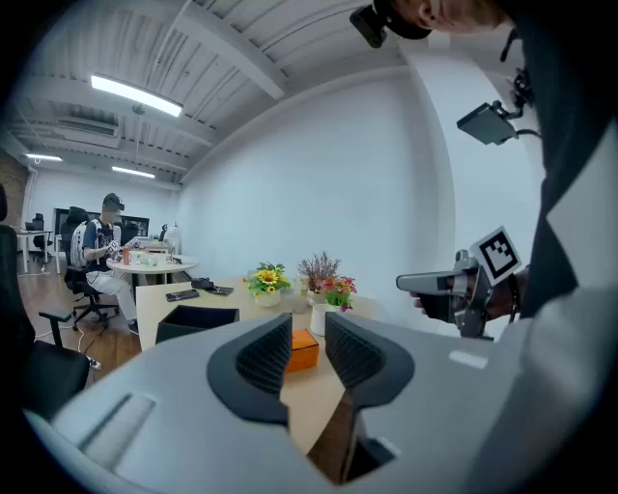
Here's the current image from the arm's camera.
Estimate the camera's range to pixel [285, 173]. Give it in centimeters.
135.5 centimeters

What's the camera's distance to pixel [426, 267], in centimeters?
74.9 centimeters

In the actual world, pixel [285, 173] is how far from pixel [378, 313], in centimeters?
145.2 centimeters

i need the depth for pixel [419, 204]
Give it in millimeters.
782 millimeters

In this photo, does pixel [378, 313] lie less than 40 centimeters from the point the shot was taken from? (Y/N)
N

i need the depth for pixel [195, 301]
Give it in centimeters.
56.4 centimeters

